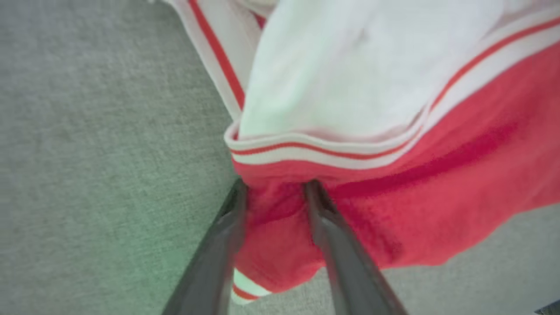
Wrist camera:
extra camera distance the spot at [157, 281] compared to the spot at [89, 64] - 0.9 inches
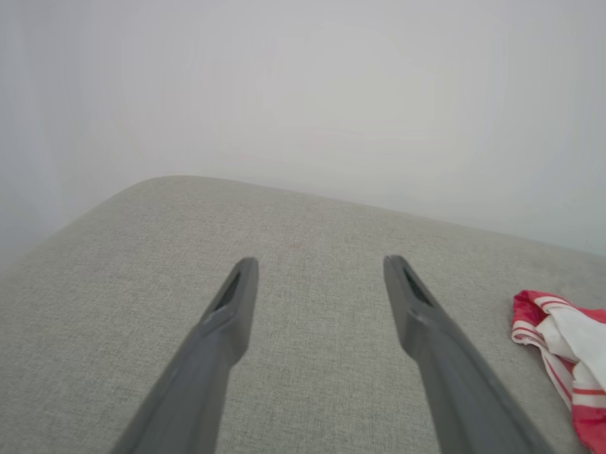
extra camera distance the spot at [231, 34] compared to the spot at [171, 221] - 5.9 inches
